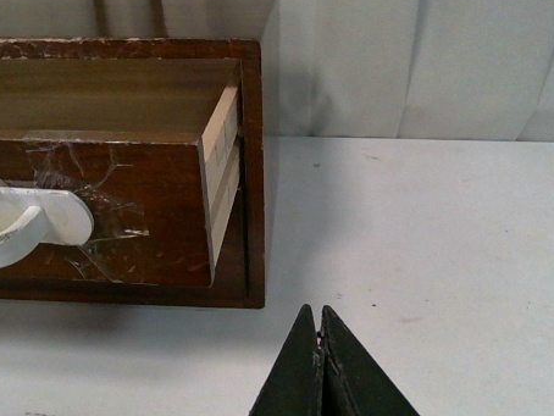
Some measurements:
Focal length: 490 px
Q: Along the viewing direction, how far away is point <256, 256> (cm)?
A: 36.0
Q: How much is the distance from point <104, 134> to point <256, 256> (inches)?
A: 7.1
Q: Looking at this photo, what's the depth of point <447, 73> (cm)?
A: 60.3
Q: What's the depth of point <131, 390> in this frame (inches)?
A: 12.7
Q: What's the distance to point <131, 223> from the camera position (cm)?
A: 21.8
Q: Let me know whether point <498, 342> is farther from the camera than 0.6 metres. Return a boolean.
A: False
